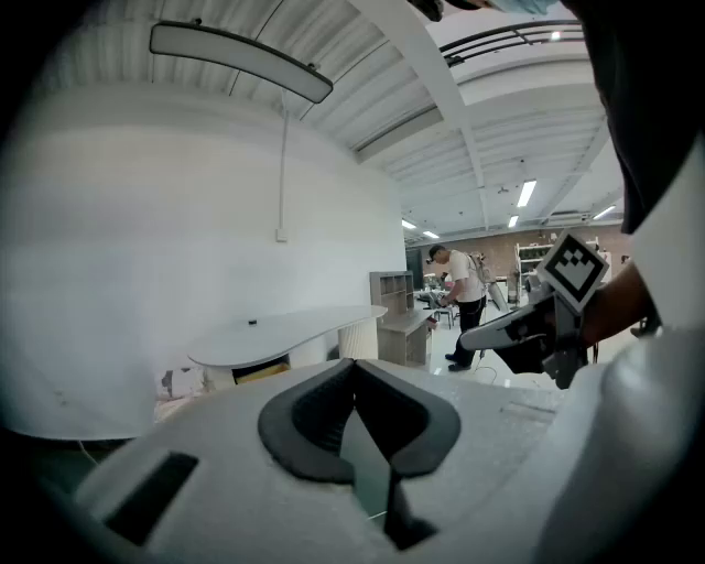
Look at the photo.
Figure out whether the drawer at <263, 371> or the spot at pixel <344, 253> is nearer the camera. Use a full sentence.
The nearer to the camera, of the spot at pixel <344, 253> and the drawer at <263, 371>, is the drawer at <263, 371>.

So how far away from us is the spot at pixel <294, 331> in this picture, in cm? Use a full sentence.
The camera is separated from the spot at pixel <294, 331> by 76.4 cm.

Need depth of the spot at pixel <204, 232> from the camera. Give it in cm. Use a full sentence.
From where the picture was taken, the spot at pixel <204, 232> is about 78.9 cm away.

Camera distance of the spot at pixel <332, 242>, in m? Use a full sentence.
From the viewpoint of this photo, the spot at pixel <332, 242> is 1.553 m away.

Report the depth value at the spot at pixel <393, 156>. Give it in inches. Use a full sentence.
The range from the camera to the spot at pixel <393, 156> is 82.2 in.

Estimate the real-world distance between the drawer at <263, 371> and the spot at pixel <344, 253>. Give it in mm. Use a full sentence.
The distance separating the drawer at <263, 371> and the spot at pixel <344, 253> is roughly 1274 mm.

